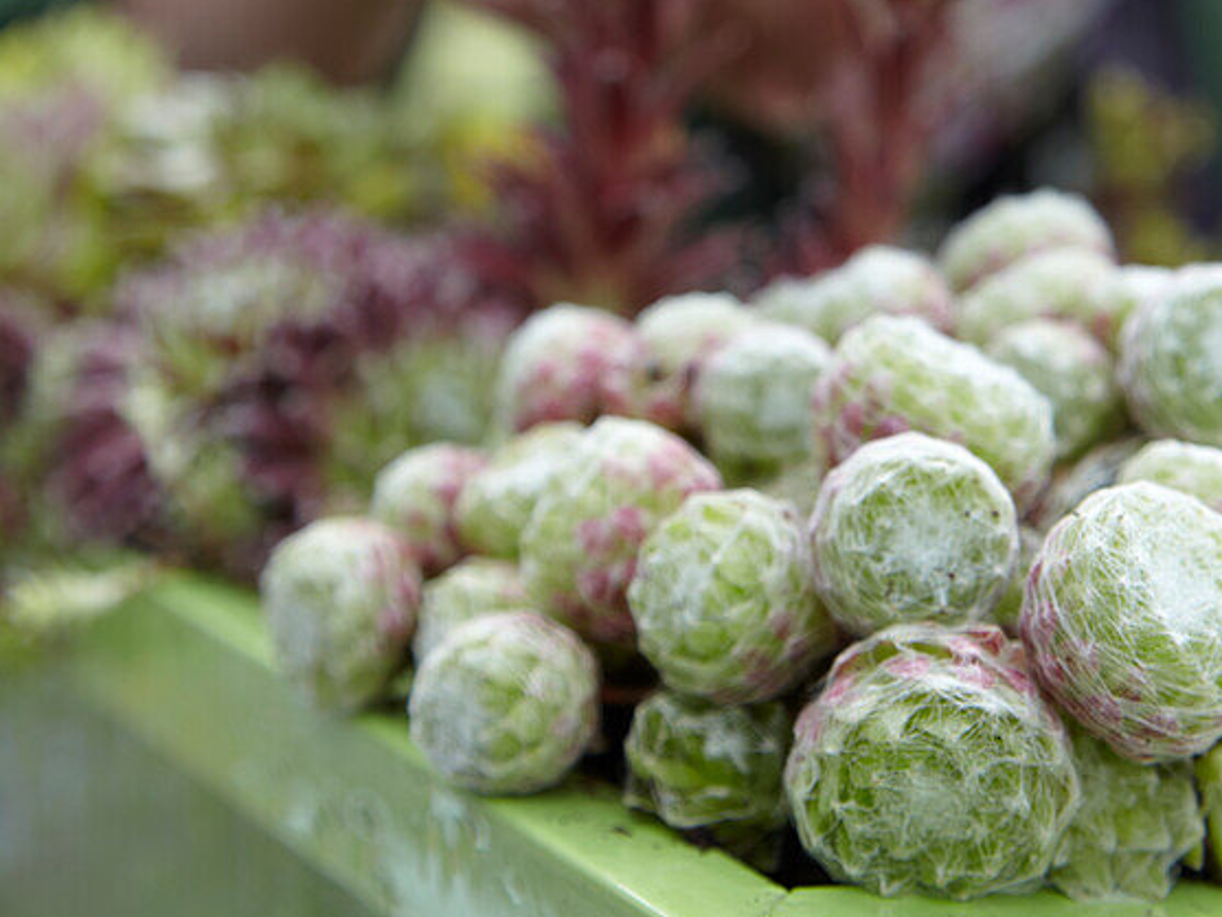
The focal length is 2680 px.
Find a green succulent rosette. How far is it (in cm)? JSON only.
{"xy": [933, 766], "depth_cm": 25.0}
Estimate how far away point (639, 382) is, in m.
0.308
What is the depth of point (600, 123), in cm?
36.7
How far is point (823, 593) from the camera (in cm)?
26.4
